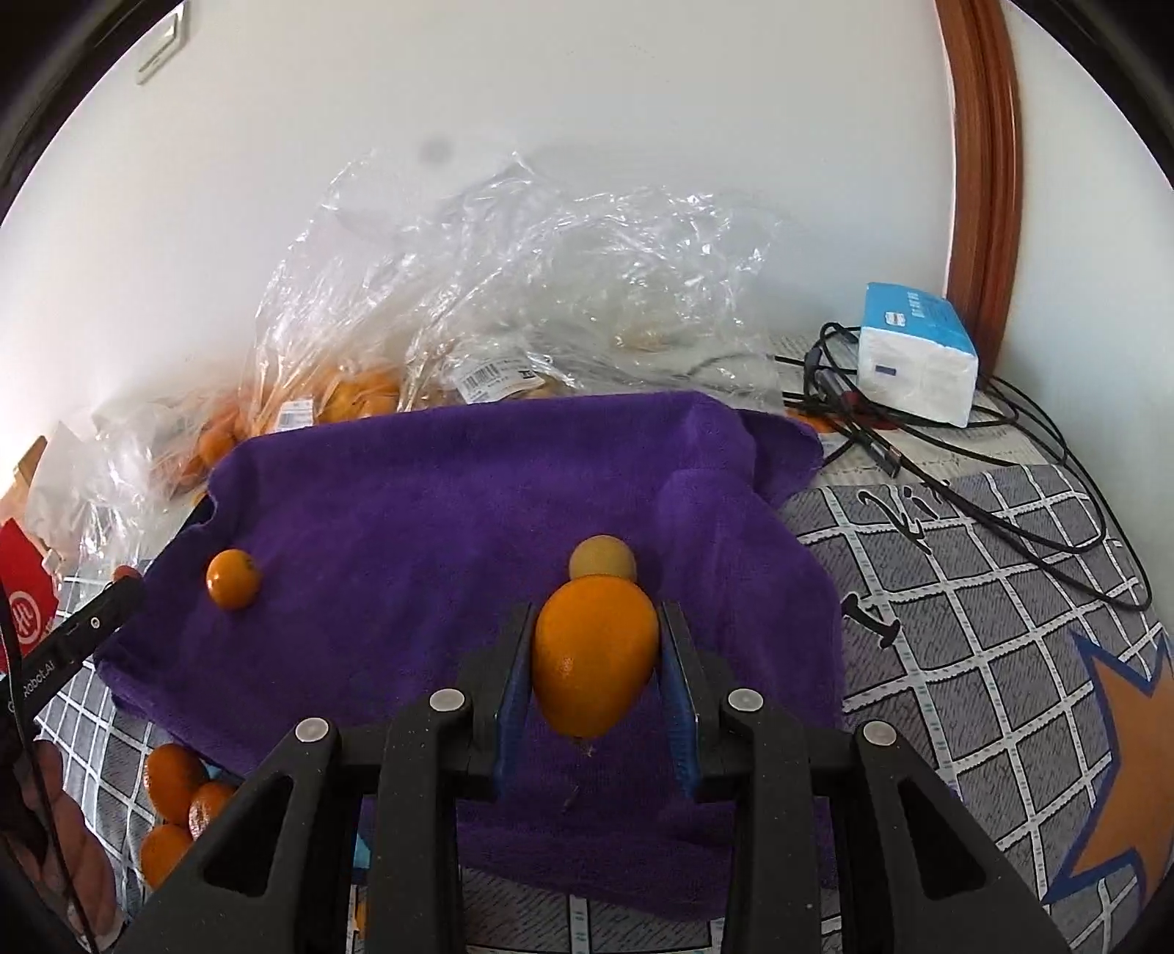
**Question:** Would the purple towel near <393, 538> have to move leftward in the picture to reach its centre?
A: no
B: yes
**Answer:** A

**Question:** In a horizontally flipped print of this photo, which half, left or right, should you tell a friend to check for the part of the purple towel near <393, 538>?
A: right
B: left
**Answer:** A

